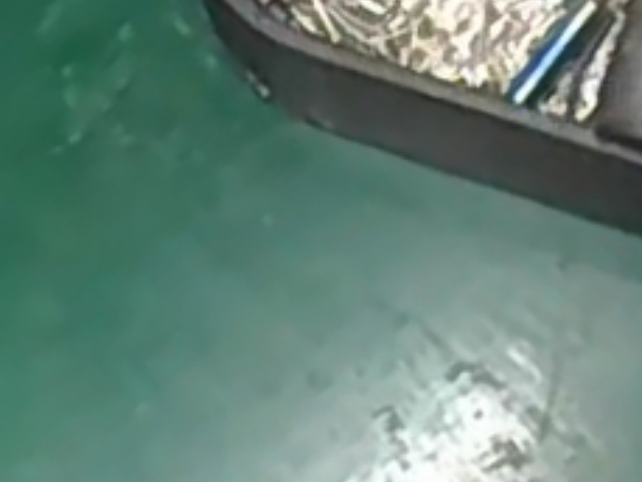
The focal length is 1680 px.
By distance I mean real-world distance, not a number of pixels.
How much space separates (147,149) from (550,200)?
70mm

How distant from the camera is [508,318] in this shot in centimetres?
28.0

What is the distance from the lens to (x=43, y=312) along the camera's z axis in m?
0.29

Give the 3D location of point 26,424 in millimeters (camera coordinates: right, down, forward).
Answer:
(-48, 30, 283)

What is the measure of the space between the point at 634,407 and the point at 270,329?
0.202 feet

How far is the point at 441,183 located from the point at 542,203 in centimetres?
1.8

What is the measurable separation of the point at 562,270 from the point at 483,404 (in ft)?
0.09

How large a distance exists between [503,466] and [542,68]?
0.217 feet

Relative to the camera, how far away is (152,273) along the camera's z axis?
0.29m

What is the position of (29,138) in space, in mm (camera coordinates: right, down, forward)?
(-50, -18, 295)

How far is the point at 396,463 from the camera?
27.4cm

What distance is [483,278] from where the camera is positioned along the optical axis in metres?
0.28

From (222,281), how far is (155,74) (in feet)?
0.13

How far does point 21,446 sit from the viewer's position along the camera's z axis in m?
0.28

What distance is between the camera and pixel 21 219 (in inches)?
11.47

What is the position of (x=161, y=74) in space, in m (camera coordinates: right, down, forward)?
(-0.028, -0.029, 0.296)

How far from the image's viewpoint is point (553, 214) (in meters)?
0.28

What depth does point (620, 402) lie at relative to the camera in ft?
0.90
